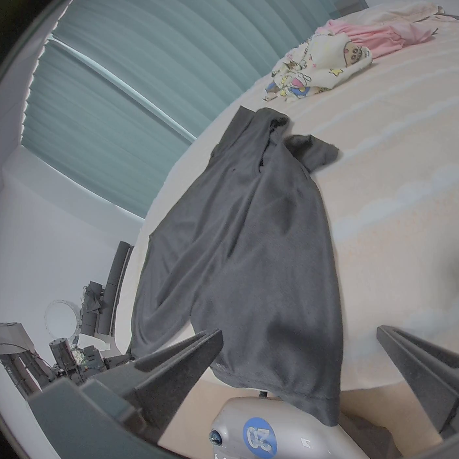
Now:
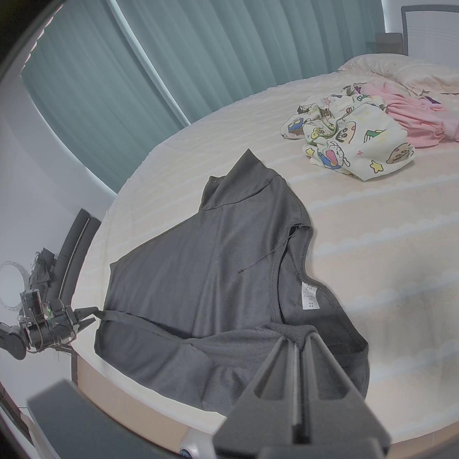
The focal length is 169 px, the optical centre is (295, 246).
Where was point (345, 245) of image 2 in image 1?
[318, 128]
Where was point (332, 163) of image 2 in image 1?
[300, 89]
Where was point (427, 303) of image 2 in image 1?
[419, 130]
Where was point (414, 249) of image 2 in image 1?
[388, 103]
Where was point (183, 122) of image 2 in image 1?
[190, 139]
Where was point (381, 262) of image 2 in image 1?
[355, 122]
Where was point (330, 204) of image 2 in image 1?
[304, 113]
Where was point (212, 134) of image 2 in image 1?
[214, 131]
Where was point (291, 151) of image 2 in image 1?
[272, 104]
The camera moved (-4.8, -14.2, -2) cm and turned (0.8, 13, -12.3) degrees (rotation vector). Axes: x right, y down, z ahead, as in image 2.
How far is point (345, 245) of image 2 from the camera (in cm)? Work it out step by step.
In image 1: (318, 128)
Lens distortion: too large to triangulate
Depth by eye: about 21.8 cm
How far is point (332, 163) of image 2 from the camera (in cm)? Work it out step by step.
In image 1: (300, 89)
Lens distortion: too large to triangulate
Depth by eye: about 27.4 cm
